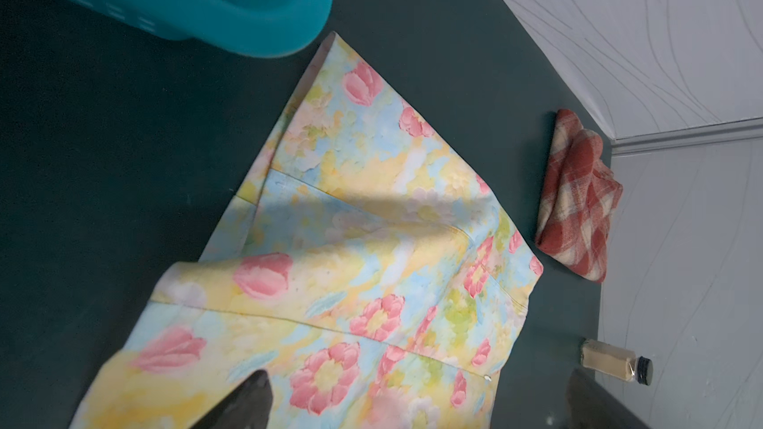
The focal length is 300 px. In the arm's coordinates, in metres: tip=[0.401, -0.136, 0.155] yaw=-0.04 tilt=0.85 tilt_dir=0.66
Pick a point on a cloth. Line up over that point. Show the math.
Cloth: at (360, 280)
Spot straight below the gripper: (289, 317)
Error right in the picture ≈ 0.042 m
Error up in the picture ≈ 0.018 m
Picture right, in the arm's axes = (cos(yaw), sin(yaw)) = (cos(-0.04), sin(-0.04)) = (0.999, -0.040)
Picture up, in the arm's axes = (-sin(yaw), cos(yaw)) = (0.040, 0.999)
Move = error right · picture right + error up · picture up = 0.042 · (0.999, -0.040) + 0.018 · (0.040, 0.999) = (0.043, 0.016) m
New position = tip + move = (0.401, -0.136) + (0.043, 0.016) = (0.444, -0.120) m
Length of the move = √(0.043² + 0.016²) = 0.046 m
Lined up before the move (within 0.02 m)? 0.046 ≥ 0.02, so no
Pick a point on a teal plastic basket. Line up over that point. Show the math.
Teal plastic basket: at (191, 6)
Spot straight below the gripper: (289, 317)
Error right in the picture ≈ -0.056 m
Error up in the picture ≈ 0.113 m
Picture right, in the arm's axes = (cos(yaw), sin(yaw)) = (cos(-0.04), sin(-0.04)) = (0.999, -0.040)
Picture up, in the arm's axes = (-sin(yaw), cos(yaw)) = (0.040, 0.999)
Move = error right · picture right + error up · picture up = -0.056 · (0.999, -0.040) + 0.113 · (0.040, 0.999) = (-0.051, 0.115) m
New position = tip + move = (0.401, -0.136) + (-0.051, 0.115) = (0.350, -0.021) m
Length of the move = √((-0.051)² + 0.115²) = 0.126 m
Lined up before the move (within 0.02 m)? 0.126 ≥ 0.02, so no
